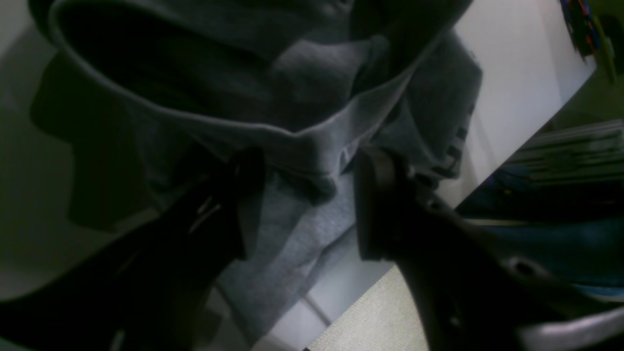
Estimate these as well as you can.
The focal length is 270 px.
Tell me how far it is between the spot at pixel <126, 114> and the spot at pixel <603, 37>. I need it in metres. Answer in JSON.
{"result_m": 0.751}
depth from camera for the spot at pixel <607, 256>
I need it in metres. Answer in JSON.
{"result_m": 0.541}
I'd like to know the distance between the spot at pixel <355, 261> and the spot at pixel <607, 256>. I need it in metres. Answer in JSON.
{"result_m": 0.690}
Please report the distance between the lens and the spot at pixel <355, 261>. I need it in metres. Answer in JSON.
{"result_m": 0.184}
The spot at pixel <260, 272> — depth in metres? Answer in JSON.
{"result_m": 0.130}
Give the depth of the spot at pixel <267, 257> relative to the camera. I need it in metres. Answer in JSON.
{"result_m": 0.131}
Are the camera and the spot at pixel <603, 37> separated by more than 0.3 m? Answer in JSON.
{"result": true}
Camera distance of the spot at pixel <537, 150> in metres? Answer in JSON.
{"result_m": 0.623}
